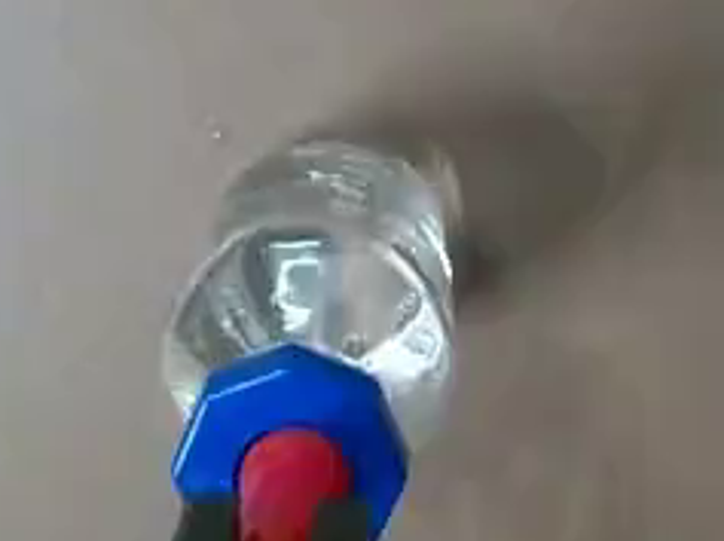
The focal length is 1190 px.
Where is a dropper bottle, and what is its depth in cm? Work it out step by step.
Position in the image: (310, 294)
Edges: (177, 404), (443, 409)
Size in the image = sqrt((443 - 177)**2 + (409 - 404)**2) = 266 px
Real size ~ 4.9 cm
Distance = focal length * real size / size in the image = 1190 * 4.9 / 266 = 21.9 cm
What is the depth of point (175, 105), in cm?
27.5
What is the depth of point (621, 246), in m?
0.281
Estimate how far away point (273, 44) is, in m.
0.271
